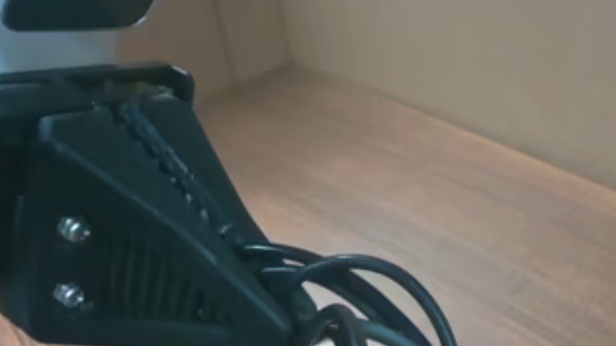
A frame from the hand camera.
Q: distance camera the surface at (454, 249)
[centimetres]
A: 66.3 cm
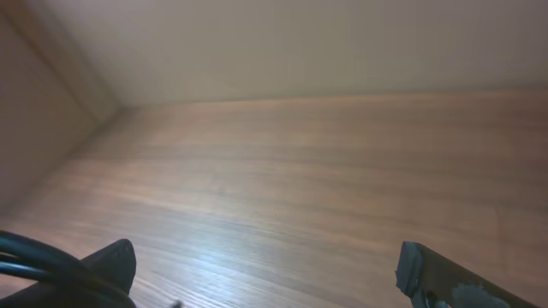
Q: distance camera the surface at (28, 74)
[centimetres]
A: 81.0 cm
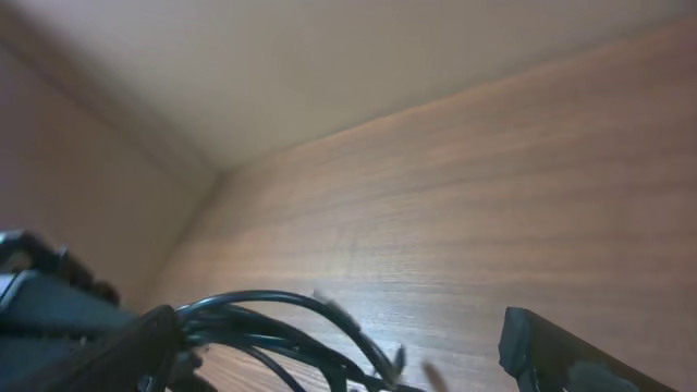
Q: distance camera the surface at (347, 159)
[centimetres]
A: 73.4 cm
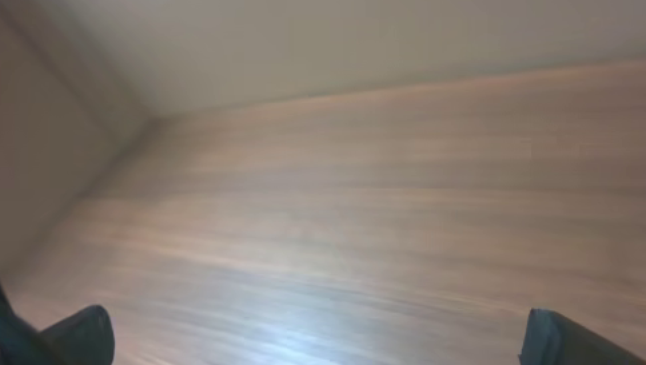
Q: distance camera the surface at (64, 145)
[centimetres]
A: 95.3 cm
